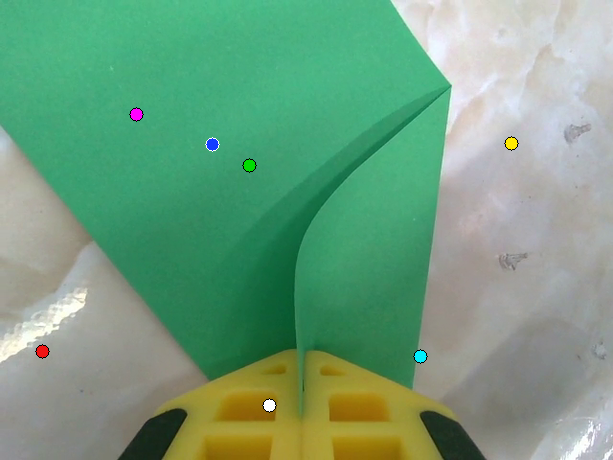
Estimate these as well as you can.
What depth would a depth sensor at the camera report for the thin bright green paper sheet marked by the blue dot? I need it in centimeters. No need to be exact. roughly 9 centimetres
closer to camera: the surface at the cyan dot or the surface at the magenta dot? the surface at the magenta dot
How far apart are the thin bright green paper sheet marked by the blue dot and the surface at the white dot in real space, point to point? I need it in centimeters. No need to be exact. roughly 6 centimetres
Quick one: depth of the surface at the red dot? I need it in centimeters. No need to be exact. roughly 7 centimetres
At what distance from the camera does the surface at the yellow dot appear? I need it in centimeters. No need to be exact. roughly 12 centimetres
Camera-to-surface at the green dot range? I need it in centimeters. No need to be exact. roughly 9 centimetres
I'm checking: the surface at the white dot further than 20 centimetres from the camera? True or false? false
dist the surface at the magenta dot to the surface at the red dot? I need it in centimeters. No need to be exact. roughly 5 centimetres
